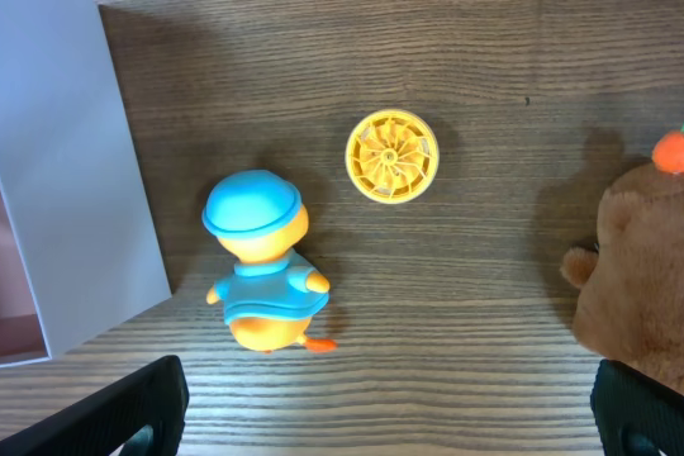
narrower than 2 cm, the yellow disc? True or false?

False

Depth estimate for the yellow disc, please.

Around 22.5 cm

